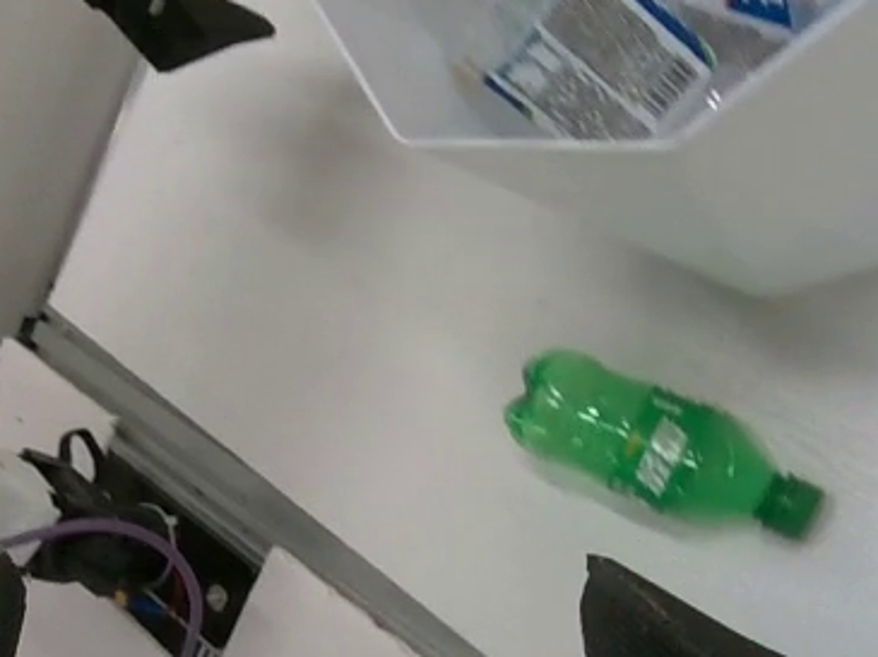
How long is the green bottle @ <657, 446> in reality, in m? I'd put the green bottle @ <657, 446> at 0.155 m.
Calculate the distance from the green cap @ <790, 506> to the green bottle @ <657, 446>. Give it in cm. Best guess: 7.0 cm.
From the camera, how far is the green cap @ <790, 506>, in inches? 18.1 in.
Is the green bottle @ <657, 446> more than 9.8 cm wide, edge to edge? nope
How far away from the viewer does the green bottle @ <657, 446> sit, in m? 0.466 m from the camera.
